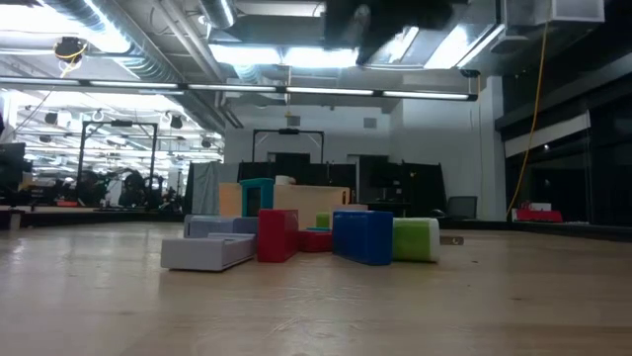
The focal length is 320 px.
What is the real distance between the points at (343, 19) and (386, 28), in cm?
5.6
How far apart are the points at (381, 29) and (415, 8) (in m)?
0.032
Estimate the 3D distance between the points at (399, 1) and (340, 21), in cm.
7.3
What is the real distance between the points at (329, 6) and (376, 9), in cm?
6.5
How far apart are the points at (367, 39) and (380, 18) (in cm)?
2.2
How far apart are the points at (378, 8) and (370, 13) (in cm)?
0.8
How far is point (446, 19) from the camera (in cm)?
31.4
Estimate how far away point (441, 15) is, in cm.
30.7
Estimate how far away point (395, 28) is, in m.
0.288
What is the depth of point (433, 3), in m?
0.298
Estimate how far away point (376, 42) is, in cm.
29.5
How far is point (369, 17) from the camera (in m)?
0.309
